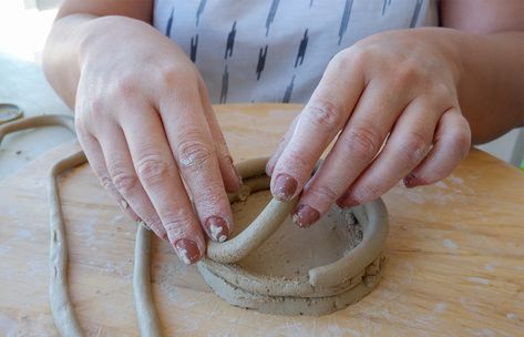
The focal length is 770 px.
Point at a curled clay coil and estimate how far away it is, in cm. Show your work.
Location: (301, 285)
Opposite edges: (202, 261), (381, 261)
Size in the image = 381 − 202 = 179 px
Actual size ≈ 10.3 cm
Depth = focal length × actual size ÷ size in the image = 770 × 10.3 ÷ 179 = 44.3 cm
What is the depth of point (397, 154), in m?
0.417
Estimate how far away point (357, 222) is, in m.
0.487
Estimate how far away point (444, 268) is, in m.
0.469
